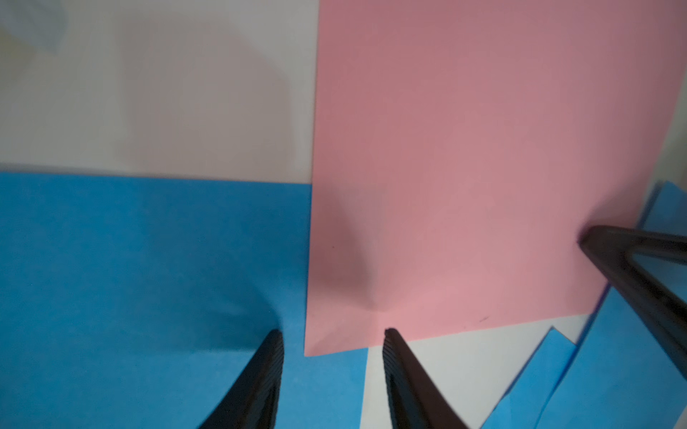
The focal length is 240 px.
1. How far should the hand move laterally to line up with the pink sheet at (492, 112)? Report lengths in centimeters.
Right: 5.9 cm
2. Give the lateral move that would center the gripper on the half-hidden bright blue paper sheet at (154, 274). Report lengths in centimeters.
Left: 6.0 cm
3. Ignoring left-right and up-down, how far ahead of the fingers along the gripper's pointing direction is the pink sheet at (492, 112)? Report lengths in centimeters.
About 3.3 cm
4. Estimate the distance between the camera and the half-hidden bright blue paper sheet at (154, 274). Report lengths in centimeters.
About 7.9 cm
5. how far is the half-hidden bright blue paper sheet at (154, 274) off the gripper line vertically in the hand cam
Report lengths in centimeters.
Up: 3.4 cm
